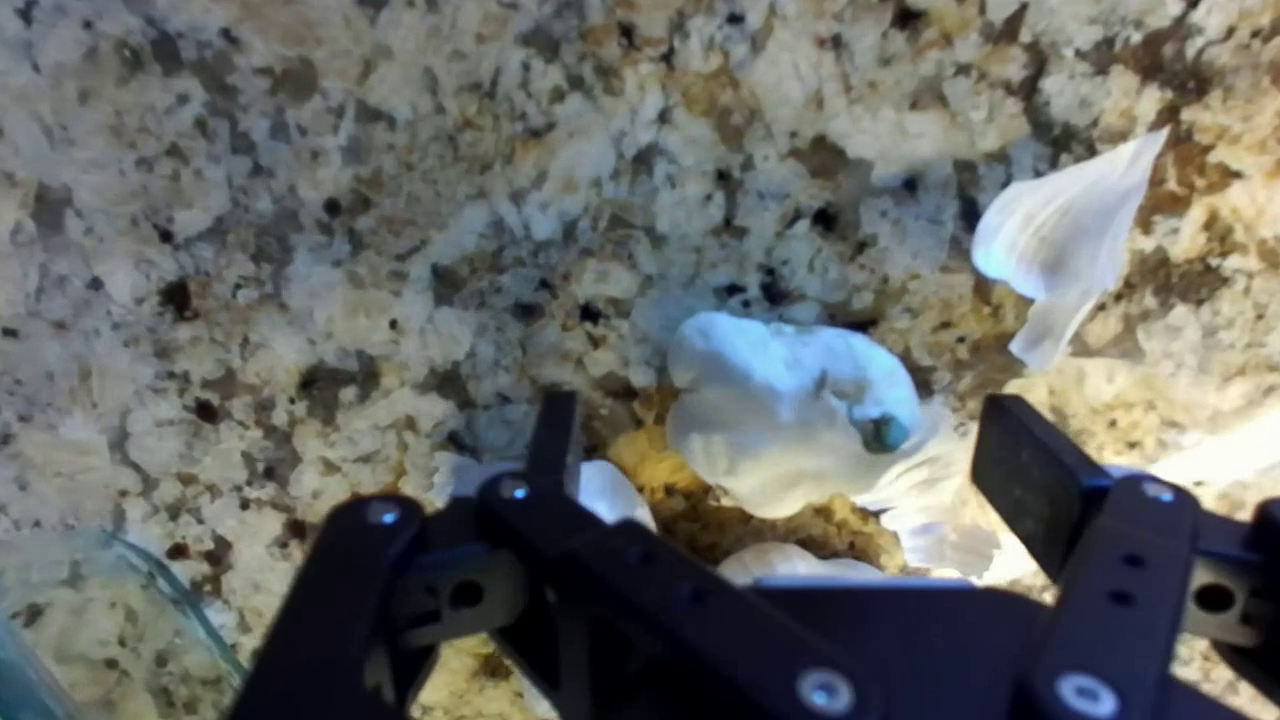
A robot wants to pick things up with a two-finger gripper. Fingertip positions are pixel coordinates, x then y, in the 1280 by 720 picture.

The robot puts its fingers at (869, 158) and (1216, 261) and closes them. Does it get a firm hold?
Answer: Yes

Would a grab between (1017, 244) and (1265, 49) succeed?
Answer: No

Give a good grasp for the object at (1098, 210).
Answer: [[902, 219], [1156, 258]]

